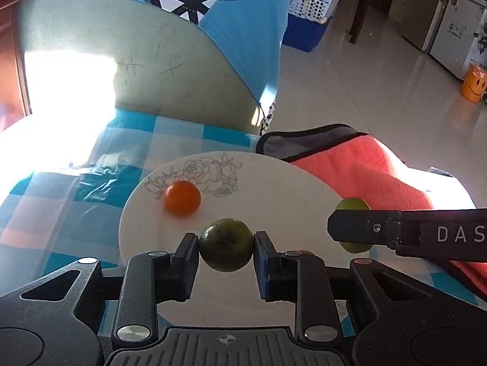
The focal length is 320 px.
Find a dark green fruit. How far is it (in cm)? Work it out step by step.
Location: (226, 242)
Endpoints: (206, 262), (248, 228)
Size in the image = sqrt((248 - 206)^2 + (262 - 228)^2) = 54 px
Physical size: about 2.5 cm
Distance = focal length * physical size / size in the image = 320 * 2.5 / 54 = 14.8 cm
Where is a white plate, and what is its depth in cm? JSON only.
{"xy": [264, 192], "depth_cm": 30.5}
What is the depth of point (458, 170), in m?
1.118
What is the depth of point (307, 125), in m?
1.109
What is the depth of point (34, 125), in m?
0.328
